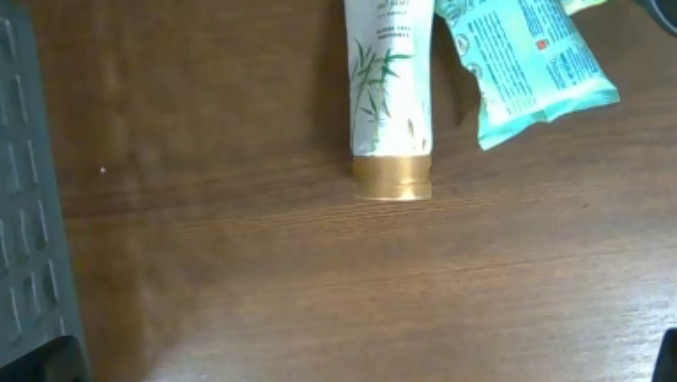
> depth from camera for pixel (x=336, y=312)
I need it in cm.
39.9 cm
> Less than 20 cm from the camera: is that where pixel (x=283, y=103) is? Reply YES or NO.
NO
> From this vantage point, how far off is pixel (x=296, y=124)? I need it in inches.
14.7 in
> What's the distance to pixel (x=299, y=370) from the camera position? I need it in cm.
40.9 cm
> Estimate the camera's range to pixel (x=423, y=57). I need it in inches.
12.6 in
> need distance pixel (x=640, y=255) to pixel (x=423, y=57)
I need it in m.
0.205 m
